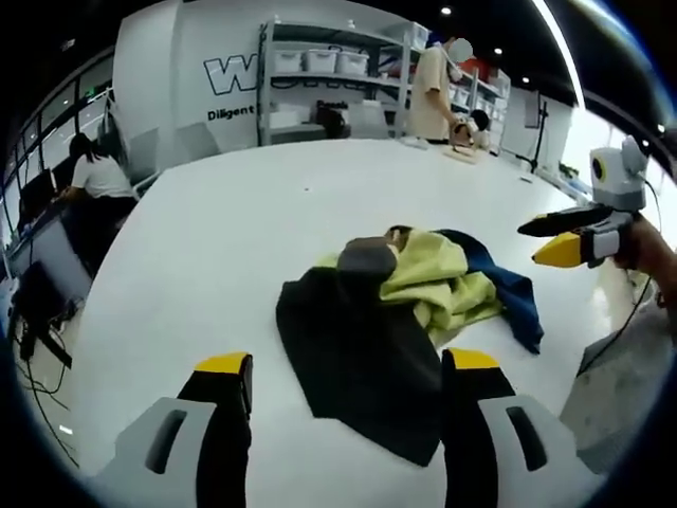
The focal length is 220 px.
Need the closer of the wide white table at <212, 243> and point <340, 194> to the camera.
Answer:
The wide white table at <212, 243>.
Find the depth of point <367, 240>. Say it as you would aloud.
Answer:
Two hundred fifty-five millimetres.
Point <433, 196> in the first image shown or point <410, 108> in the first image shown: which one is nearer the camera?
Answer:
Point <433, 196> in the first image shown.
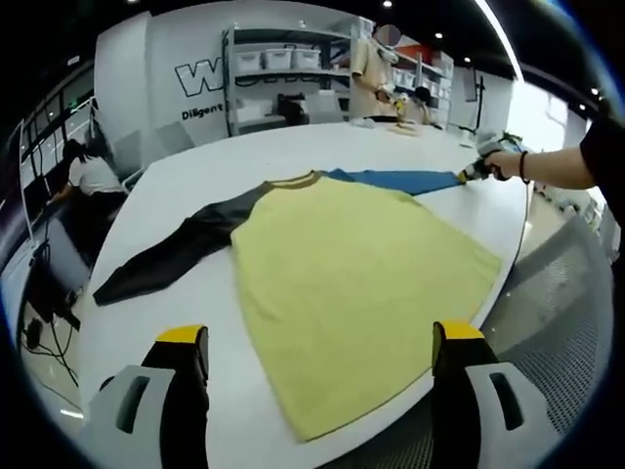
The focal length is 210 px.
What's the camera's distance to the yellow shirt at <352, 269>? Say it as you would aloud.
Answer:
Two hundred fifty millimetres.
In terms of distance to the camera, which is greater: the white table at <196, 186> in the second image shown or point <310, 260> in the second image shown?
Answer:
The white table at <196, 186> in the second image shown.
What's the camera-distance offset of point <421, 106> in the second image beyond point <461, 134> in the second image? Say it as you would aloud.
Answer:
Seven hundred thirty-nine millimetres.
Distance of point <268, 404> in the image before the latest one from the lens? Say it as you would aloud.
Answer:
One hundred forty-eight millimetres.
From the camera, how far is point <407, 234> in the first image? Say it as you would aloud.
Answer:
Three hundred twenty-four millimetres.
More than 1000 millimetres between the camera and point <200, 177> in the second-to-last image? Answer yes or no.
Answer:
No.
